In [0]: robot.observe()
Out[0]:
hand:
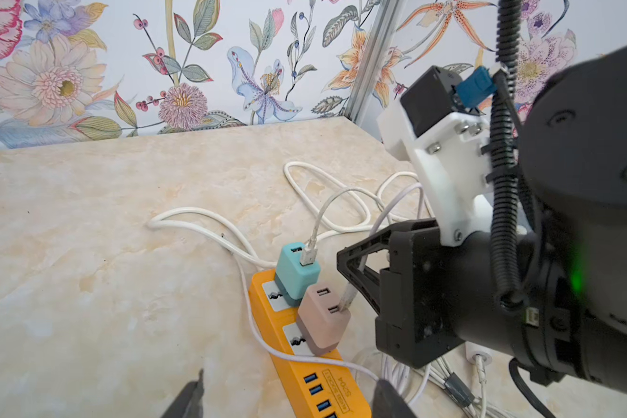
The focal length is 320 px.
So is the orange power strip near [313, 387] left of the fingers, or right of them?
right
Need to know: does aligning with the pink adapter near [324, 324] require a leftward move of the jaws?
nope
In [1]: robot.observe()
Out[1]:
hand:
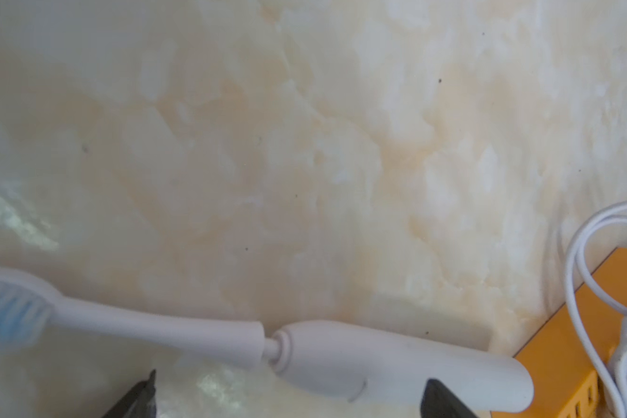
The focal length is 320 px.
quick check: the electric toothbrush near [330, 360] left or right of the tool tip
right
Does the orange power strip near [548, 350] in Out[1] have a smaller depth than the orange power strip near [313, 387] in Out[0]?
yep
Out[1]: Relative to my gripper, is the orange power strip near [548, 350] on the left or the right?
right
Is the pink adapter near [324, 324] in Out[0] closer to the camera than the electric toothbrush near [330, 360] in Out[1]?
nope
